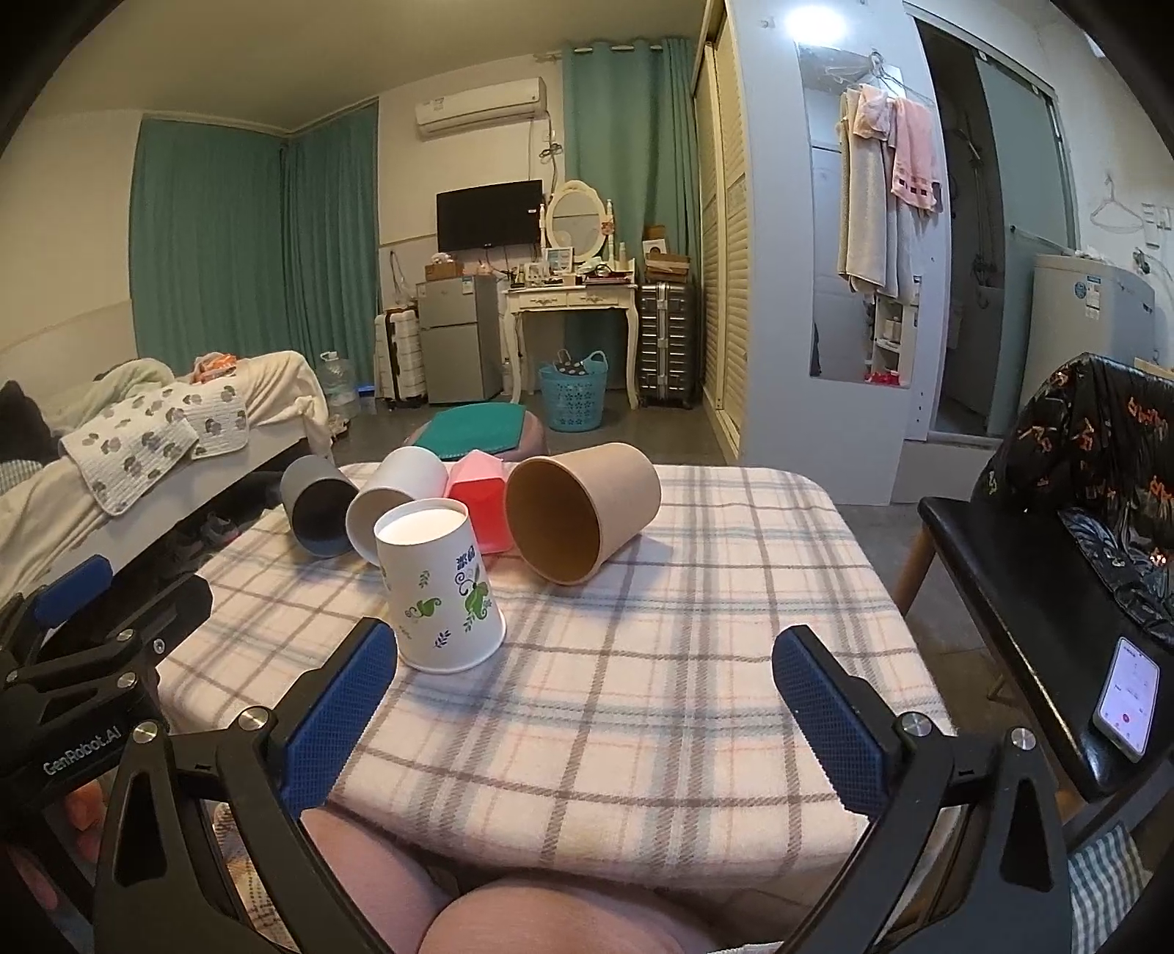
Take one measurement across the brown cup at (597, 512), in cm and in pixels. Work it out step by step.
Actual size ≈ 11.1 cm
Opposite edges: (510, 528), (660, 501)
Size in pixels = √((660 − 510)² + (528 − 501)²) = 152 px
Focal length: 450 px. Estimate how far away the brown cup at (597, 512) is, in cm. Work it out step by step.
Distance from the camera = focal length × actual size / size in pixels = 450 × 11.1 / 152 = 32.9 cm
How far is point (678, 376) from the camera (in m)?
2.439
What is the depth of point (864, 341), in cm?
120.8
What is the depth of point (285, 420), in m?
1.406
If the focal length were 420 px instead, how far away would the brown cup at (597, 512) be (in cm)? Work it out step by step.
Distance from the camera = focal length × actual size / size in pixels = 420 × 11.1 / 152 = 30.7 cm
